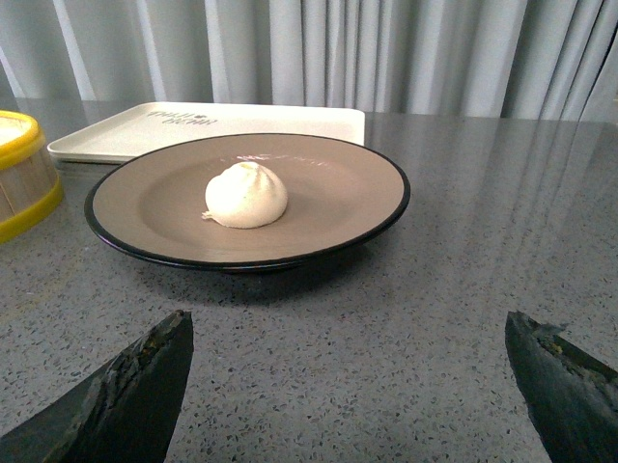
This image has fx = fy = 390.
3D dist the surface at <51, 408> to the surface at <492, 187> = 41.4 cm
plate in frame = Y
range to the surface at <121, 321> = 22.0 cm
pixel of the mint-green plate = can't see any mint-green plate
bun (x, y) = <247, 195>
